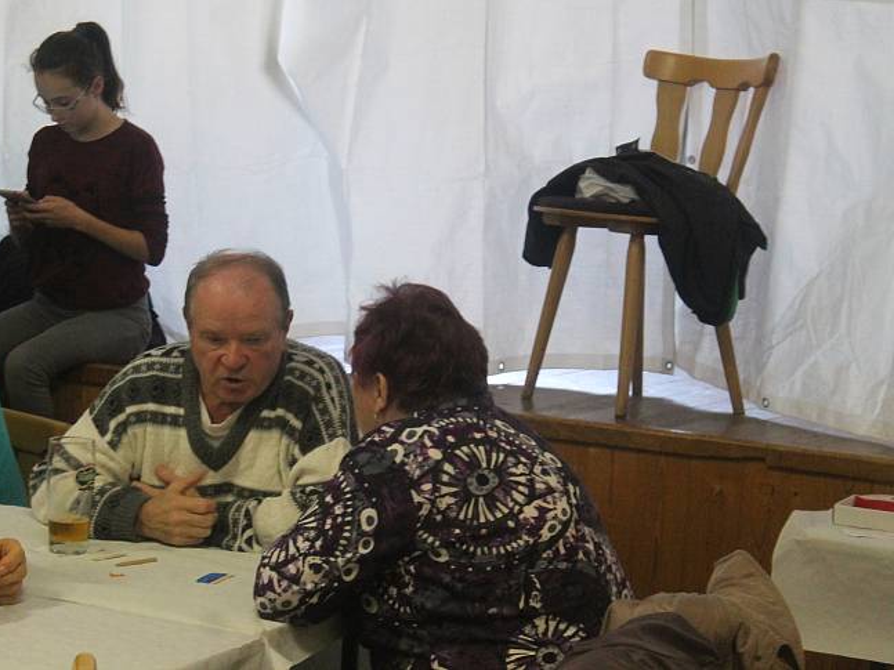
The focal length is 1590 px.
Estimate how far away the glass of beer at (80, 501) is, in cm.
249.0
